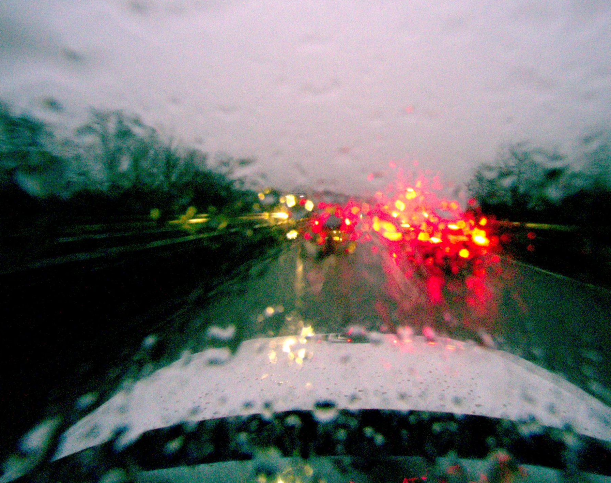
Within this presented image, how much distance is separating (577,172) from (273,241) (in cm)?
1491

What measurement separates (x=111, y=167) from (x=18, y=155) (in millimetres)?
8078

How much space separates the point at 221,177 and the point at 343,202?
3806 cm

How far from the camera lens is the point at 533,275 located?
704cm

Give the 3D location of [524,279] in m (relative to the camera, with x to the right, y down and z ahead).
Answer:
(4.69, 0.82, 6.70)

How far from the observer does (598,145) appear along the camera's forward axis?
47.5 feet

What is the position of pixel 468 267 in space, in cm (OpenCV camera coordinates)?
(430, 67, 837)

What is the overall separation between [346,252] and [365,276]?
149 inches

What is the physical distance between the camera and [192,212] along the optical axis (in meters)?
36.3

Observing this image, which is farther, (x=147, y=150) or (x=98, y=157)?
(x=147, y=150)

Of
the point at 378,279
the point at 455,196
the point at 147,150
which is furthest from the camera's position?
the point at 147,150

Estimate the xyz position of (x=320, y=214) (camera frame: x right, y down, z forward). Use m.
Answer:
(0.53, -0.91, 11.27)

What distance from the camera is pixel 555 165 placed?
987 inches

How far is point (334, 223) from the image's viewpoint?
36.9 ft

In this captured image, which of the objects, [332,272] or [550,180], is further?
[550,180]

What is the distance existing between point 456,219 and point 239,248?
7014 mm

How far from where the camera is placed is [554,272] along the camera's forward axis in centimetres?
743

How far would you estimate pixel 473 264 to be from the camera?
837cm

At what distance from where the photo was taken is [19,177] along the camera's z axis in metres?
37.4

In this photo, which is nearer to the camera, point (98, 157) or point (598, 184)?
point (598, 184)

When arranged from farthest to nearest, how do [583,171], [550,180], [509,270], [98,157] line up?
[98,157] → [550,180] → [583,171] → [509,270]

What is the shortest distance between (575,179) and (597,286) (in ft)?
38.7

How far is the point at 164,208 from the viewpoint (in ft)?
106
